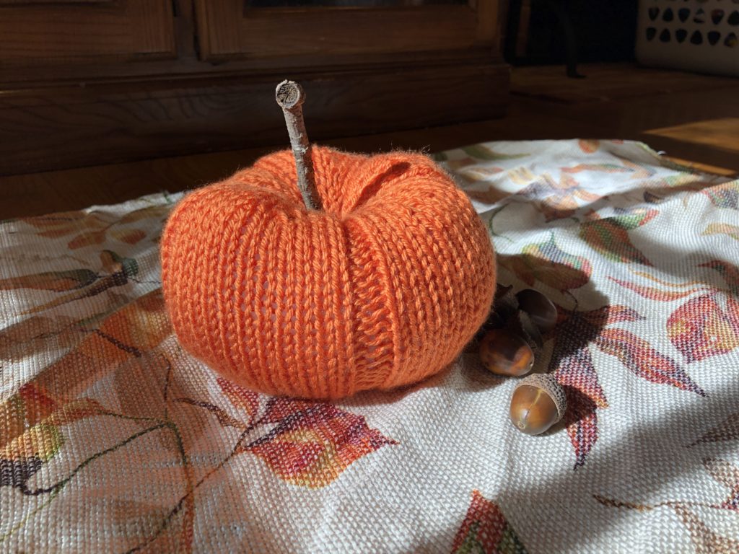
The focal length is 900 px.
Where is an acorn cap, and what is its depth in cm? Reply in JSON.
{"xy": [548, 389], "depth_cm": 30.0}
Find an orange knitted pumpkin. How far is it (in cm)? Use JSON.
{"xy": [327, 274], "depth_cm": 28.5}
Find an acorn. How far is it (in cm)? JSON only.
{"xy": [537, 403], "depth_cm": 29.9}
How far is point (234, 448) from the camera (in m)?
0.298
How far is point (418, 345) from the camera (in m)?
0.296
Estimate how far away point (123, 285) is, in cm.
39.6
